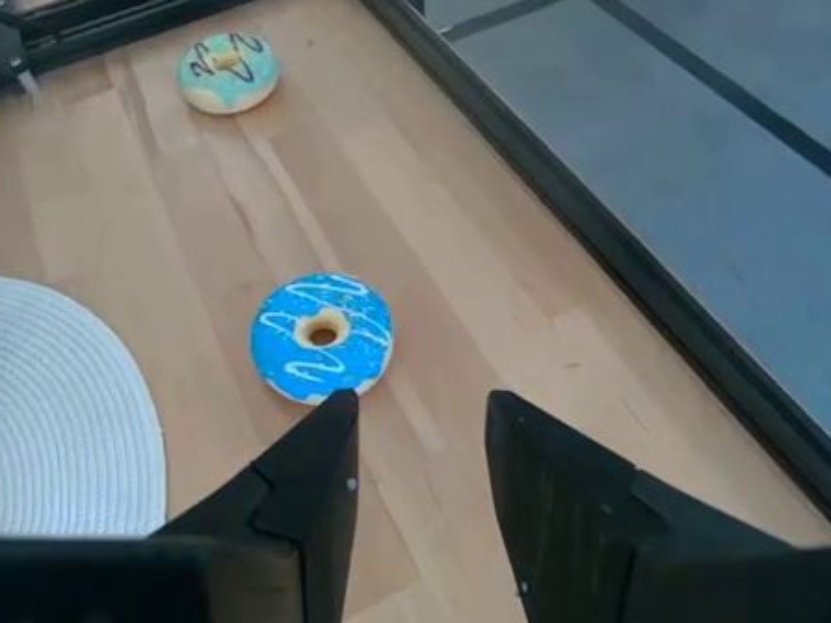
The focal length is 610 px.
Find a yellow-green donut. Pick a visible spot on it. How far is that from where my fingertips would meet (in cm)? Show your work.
Where the fingertips would meet: at (416, 435), depth ≈ 10.9 cm
Yellow-green donut: at (231, 73), depth ≈ 48.2 cm
Ahead = object depth - fingertip depth = 48.2 - 10.9 = 37.3 cm
Right of the fingertips ≈ -11.2 cm
Down from the fingertips ≈ -22.5 cm
Total distance = √(ahead² + right² + down²) = √(37.3² + (-11.2)² + (-22.5)²) = 45.0 cm
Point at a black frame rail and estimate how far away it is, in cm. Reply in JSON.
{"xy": [547, 166], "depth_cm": 42.4}
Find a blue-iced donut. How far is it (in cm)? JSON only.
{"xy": [322, 337], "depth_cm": 36.2}
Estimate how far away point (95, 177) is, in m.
0.472
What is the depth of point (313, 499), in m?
0.069
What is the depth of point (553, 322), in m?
0.373
